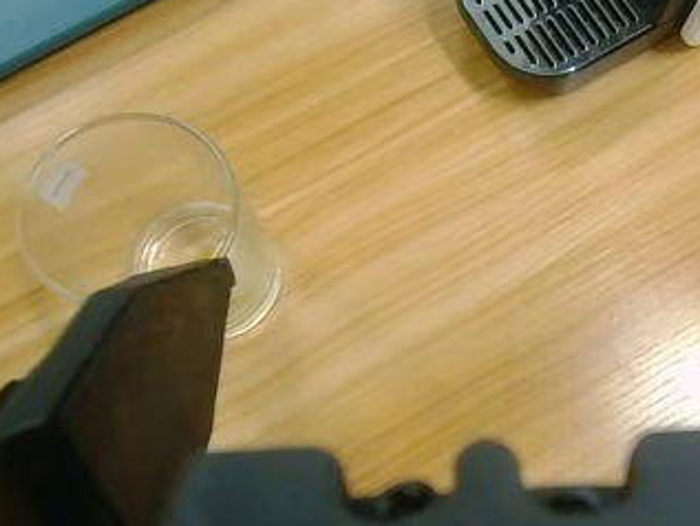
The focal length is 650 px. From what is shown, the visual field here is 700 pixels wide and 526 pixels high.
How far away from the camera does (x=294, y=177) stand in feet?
1.08

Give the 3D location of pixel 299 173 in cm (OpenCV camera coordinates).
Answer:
(-2.3, -4.3, 33.0)

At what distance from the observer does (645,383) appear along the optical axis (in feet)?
0.92

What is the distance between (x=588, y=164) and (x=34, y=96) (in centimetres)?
27.2

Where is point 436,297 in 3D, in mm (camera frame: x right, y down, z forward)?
(40, 16, 305)

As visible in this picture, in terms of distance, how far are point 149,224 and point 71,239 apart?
0.04 meters

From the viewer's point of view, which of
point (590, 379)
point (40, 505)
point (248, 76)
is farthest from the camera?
point (248, 76)

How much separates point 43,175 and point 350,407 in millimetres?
147

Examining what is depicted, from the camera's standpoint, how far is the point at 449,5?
34.6 cm

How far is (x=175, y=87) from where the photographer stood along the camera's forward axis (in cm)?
34.9

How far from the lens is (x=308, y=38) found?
0.35 metres

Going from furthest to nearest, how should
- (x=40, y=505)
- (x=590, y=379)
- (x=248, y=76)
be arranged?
(x=248, y=76), (x=590, y=379), (x=40, y=505)

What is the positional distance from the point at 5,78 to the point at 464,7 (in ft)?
0.74

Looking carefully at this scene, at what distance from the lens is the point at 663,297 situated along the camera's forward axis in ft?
0.96

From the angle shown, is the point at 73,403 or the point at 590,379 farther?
the point at 590,379

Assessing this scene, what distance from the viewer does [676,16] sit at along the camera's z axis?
12.00 inches

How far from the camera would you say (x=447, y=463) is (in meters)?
0.28

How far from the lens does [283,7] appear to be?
356 mm

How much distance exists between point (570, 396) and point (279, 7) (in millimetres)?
243

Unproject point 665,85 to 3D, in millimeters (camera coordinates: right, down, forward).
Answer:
(161, -92, 321)

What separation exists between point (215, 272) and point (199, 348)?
0.049 ft
